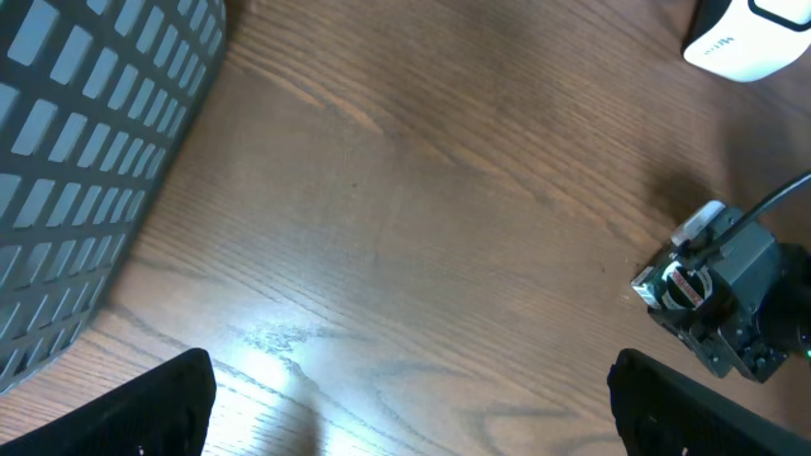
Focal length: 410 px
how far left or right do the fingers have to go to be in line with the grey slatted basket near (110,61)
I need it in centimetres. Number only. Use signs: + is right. -15.4
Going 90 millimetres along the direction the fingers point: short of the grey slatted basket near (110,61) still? yes
